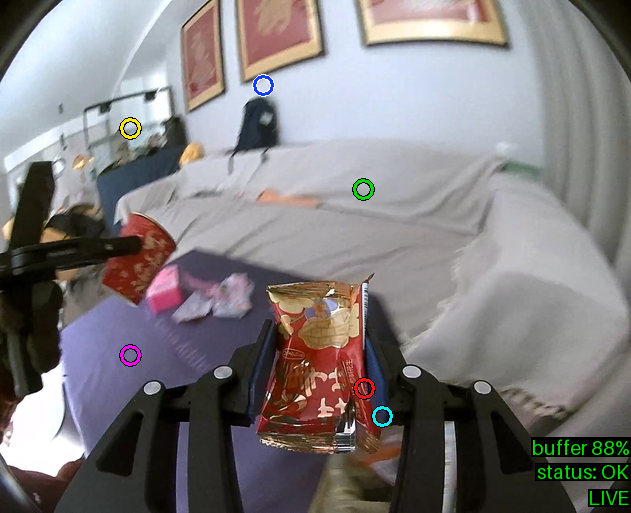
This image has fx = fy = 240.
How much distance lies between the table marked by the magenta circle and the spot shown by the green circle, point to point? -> 95.1 cm.
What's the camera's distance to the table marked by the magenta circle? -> 32.7 cm.
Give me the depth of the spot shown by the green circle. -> 95.4 cm.
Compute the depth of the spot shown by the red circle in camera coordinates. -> 8.7 cm.
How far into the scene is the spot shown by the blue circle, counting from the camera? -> 124.4 cm.
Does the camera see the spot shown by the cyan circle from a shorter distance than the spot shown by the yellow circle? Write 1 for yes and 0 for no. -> 1
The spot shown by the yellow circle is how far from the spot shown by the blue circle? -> 161.9 cm.
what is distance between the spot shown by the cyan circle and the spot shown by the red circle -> 2.1 cm.
